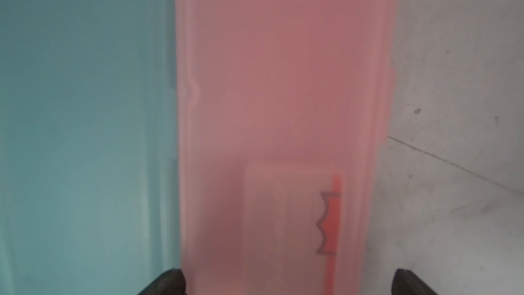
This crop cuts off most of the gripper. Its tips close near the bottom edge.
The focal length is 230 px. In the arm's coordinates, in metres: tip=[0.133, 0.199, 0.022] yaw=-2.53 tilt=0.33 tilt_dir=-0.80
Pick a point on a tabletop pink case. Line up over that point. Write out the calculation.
Tabletop pink case: at (275, 5)
Spot straight below the gripper: (293, 264)
Error right in the picture ≈ -0.007 m
Error up in the picture ≈ 0.105 m
Picture right, in the arm's axes = (cos(yaw), sin(yaw)) = (cos(-2.53), sin(-2.53)) = (-0.819, -0.574)
Picture up, in the arm's axes = (-sin(yaw), cos(yaw)) = (0.574, -0.819)
Move = error right · picture right + error up · picture up = -0.007 · (-0.819, -0.574) + 0.105 · (0.574, -0.819) = (0.066, -0.082) m
Goal = tip + move = (0.133, 0.199) + (0.066, -0.082) = (0.199, 0.117) m
Distance to move = √(0.066² + (-0.082)²) = 0.105 m
Lined up before the move (within 0.02 m)? 0.105 ≥ 0.02, so no
